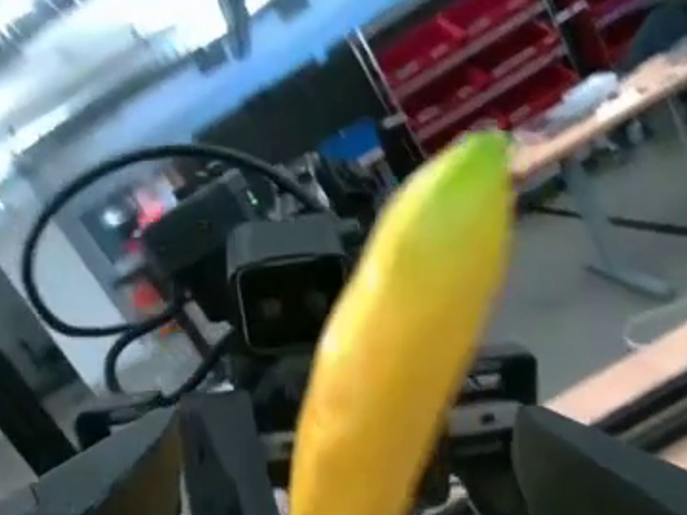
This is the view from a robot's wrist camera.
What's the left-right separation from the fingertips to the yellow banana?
19 mm right
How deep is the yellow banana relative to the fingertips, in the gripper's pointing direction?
47 mm
